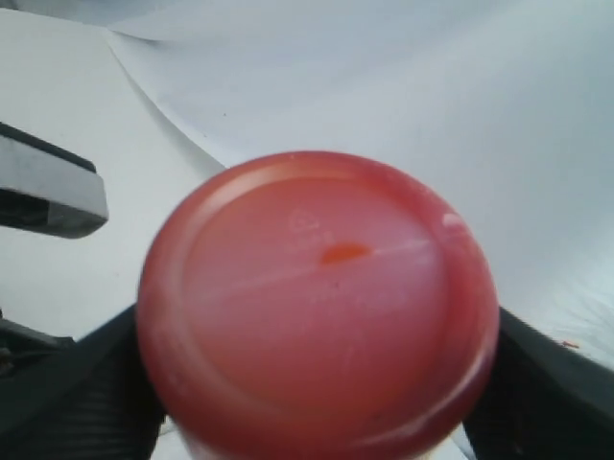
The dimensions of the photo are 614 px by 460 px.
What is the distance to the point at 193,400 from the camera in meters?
0.08

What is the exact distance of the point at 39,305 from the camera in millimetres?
468

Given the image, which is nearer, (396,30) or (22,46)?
(396,30)

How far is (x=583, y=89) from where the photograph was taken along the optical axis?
41.4 cm

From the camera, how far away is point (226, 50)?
72.2 cm

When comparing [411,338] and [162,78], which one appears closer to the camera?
[411,338]

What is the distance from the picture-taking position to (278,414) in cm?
7.7

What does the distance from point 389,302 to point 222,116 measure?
2.224ft

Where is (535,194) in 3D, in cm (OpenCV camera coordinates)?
(21.1, -1.6, 43.7)

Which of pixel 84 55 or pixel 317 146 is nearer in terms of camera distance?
pixel 317 146

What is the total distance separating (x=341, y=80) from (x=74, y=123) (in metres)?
0.40

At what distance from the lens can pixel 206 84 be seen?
2.473 ft

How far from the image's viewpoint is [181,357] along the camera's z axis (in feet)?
0.27

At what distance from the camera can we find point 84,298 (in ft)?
1.63

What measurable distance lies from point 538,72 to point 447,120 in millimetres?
95

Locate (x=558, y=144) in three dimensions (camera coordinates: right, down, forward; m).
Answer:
(0.226, -0.060, 0.426)

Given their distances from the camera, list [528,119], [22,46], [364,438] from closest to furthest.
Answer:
[364,438]
[528,119]
[22,46]

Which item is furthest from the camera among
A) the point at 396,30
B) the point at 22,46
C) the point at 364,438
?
the point at 22,46

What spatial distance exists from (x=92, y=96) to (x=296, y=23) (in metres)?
0.37

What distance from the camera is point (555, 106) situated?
1.408ft

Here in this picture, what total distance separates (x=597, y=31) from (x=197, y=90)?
0.56 meters

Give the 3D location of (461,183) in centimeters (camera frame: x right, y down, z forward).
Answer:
(16.1, -2.9, 48.9)
